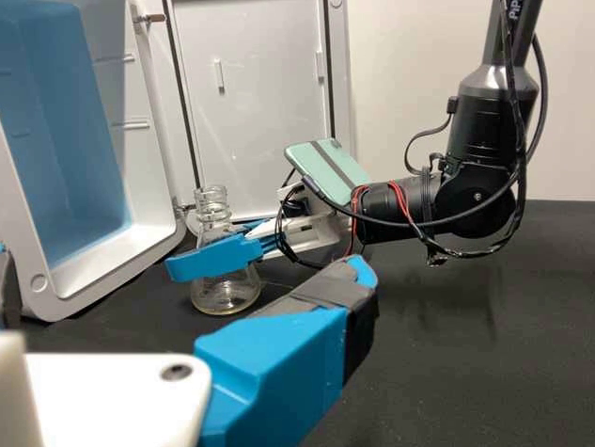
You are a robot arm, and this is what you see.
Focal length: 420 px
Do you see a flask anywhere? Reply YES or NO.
YES.

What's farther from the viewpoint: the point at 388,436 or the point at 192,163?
The point at 192,163.

